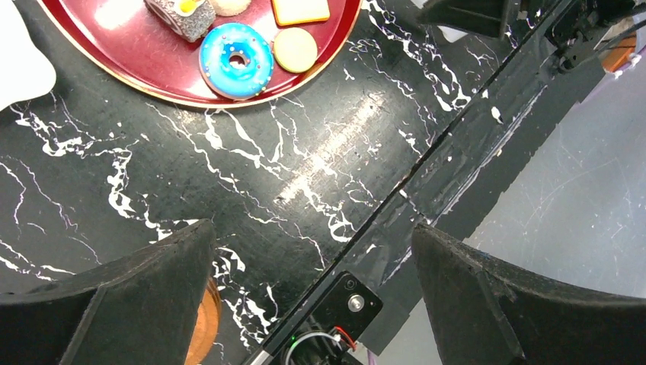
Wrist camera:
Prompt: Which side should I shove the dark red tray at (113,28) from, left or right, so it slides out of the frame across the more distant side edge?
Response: left

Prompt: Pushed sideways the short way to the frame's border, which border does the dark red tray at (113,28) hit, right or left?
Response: left

